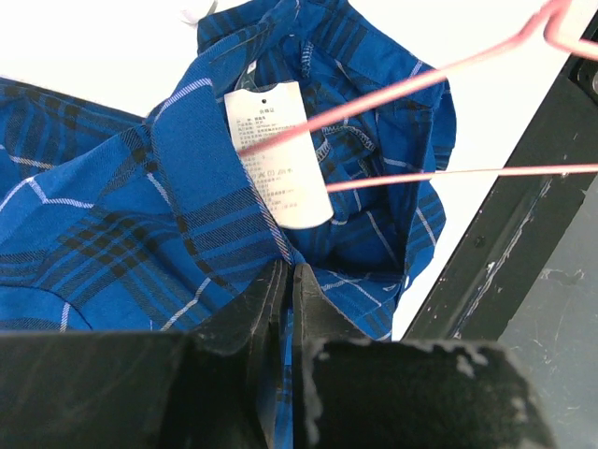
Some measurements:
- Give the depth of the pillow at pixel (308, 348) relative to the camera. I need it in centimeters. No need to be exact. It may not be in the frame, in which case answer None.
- None
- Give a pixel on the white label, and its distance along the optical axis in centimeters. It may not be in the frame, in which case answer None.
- (277, 154), 22cm
